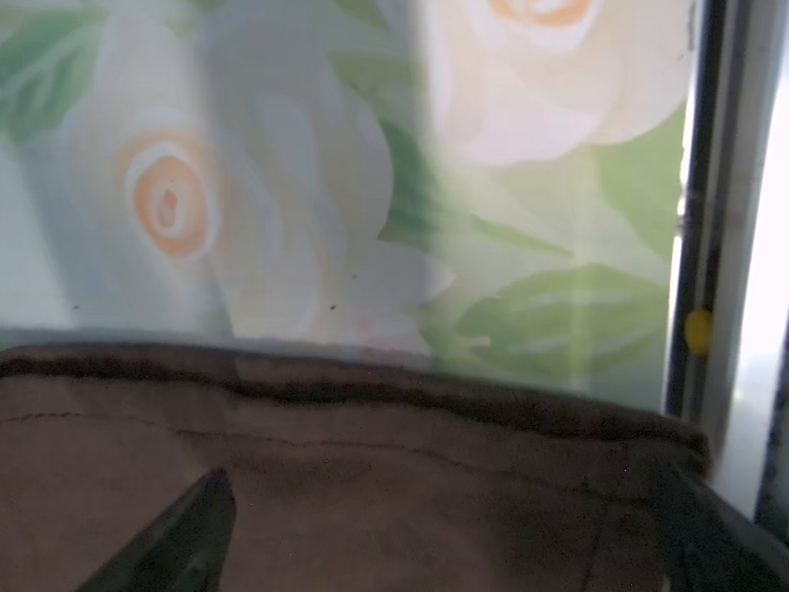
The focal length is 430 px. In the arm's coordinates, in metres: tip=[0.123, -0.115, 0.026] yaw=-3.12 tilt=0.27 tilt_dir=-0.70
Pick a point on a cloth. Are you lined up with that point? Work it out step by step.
Cloth: pixel (417, 487)
Going straight down, the gripper lands at: (442, 431)
Gap right in the image ≈ -0.007 m
Gap up in the image ≈ -0.017 m
Image right, in the arm's axes = (cos(yaw), sin(yaw)) = (cos(-3.12), sin(-3.12)) = (-1.000, -0.022)
Image up, in the arm's axes = (-sin(yaw), cos(yaw)) = (0.022, -1.000)
Move = gap right × image right + gap up × image up = -0.007 × (-1.000, -0.022) + (-0.017) × (0.022, -1.000) = (0.007, 0.017) m
Target = tip + move = (0.123, -0.115) + (0.007, 0.017) = (0.130, -0.098) m
Distance to move = √(0.007² + 0.017²) = 0.018 m
Lined up (within 0.02 m)? 0.018 < 0.02, so yes
